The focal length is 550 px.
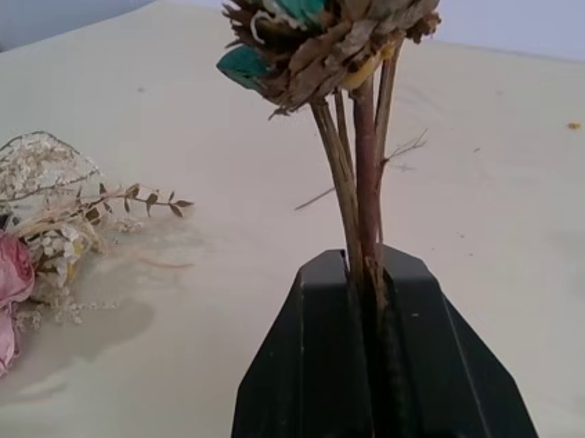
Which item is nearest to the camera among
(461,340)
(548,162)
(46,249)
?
(461,340)

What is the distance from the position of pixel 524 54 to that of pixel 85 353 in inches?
19.29

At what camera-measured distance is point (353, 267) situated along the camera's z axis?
8.2 centimetres

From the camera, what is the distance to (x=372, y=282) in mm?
79

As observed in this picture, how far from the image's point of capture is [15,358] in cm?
26.1

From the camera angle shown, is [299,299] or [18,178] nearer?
[299,299]

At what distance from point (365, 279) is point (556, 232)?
0.898 ft

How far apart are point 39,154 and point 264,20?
9.27 inches

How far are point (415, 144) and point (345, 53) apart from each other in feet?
1.141

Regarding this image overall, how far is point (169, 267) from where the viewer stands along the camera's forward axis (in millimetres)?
314

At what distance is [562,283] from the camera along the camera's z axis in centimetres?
27.9

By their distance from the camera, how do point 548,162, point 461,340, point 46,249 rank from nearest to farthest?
point 461,340 < point 46,249 < point 548,162

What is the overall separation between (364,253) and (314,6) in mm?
36

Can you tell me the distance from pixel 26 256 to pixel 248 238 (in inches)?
5.16

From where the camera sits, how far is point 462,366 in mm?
64

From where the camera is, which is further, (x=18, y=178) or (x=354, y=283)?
(x=18, y=178)

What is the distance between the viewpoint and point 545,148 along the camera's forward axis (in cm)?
39.6

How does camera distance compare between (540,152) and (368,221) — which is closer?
(368,221)

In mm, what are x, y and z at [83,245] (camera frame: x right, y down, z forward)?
(-110, 14, 287)

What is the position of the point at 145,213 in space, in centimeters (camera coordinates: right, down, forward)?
(-9.5, -0.4, 35.6)

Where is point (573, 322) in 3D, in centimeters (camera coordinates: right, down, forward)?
(13.6, 5.0, 25.7)

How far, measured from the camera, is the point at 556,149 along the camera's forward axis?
393mm

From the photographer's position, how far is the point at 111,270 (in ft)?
1.026
